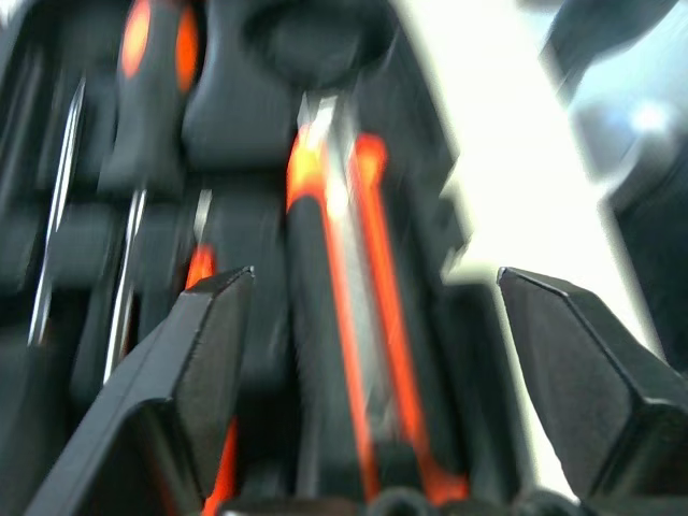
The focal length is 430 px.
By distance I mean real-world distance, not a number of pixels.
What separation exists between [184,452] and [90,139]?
12.7 cm

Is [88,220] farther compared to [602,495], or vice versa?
[88,220]

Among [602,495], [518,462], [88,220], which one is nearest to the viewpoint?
[602,495]

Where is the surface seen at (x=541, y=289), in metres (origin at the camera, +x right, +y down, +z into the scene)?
(0.039, 0.006, 0.085)

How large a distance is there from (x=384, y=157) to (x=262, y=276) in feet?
0.181

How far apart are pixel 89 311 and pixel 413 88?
0.409ft

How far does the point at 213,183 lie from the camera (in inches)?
5.69

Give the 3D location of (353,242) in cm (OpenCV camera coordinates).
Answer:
(0.2, -0.5, 12.3)

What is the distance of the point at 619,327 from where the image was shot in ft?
0.228

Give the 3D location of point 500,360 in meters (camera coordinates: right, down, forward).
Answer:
(0.040, 0.026, 0.109)

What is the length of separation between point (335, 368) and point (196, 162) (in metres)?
0.083

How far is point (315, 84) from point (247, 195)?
0.051m

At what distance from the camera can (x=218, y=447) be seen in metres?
0.075

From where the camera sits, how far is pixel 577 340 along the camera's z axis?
7.0 centimetres

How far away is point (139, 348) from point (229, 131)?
94 millimetres

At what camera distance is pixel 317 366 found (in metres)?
0.108

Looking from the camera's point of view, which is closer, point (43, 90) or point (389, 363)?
point (389, 363)

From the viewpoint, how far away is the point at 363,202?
0.424ft

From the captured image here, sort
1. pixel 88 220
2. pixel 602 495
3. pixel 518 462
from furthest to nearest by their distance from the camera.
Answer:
pixel 88 220 > pixel 518 462 > pixel 602 495

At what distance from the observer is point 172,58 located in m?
0.149

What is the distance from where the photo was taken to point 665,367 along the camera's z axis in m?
0.063

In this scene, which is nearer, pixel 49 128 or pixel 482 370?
pixel 482 370

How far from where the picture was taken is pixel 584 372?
6.8cm
